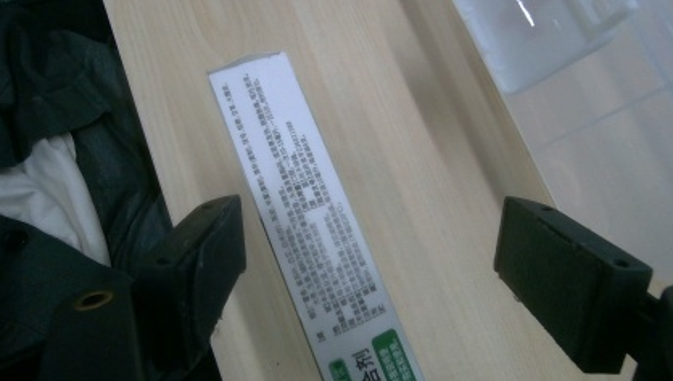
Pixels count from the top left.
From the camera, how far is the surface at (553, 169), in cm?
22.0 centimetres.
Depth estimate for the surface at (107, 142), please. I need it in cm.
28.1 centimetres.
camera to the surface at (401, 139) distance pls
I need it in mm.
213 millimetres.
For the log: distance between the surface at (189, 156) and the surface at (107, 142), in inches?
5.3 inches.
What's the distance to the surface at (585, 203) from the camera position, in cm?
21.8 centimetres.
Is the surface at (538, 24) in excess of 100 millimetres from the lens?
Yes.
